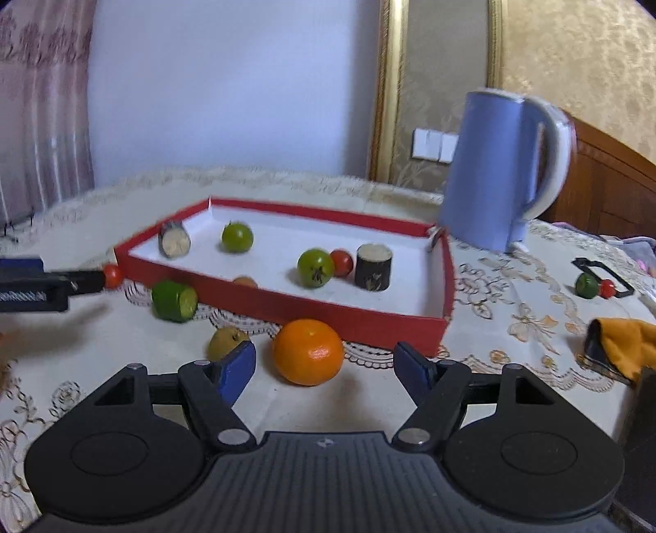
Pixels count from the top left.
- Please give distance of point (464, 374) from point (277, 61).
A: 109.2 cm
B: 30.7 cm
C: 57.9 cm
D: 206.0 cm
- A
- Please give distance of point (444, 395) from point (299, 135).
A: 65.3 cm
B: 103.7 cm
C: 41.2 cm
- B
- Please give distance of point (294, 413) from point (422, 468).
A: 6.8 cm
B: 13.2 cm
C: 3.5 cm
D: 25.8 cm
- B
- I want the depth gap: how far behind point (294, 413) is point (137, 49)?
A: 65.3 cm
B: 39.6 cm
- A
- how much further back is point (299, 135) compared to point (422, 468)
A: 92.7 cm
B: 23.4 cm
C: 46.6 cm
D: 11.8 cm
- A
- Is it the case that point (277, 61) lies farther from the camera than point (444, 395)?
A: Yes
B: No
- A
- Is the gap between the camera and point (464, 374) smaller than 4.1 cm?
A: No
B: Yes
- A
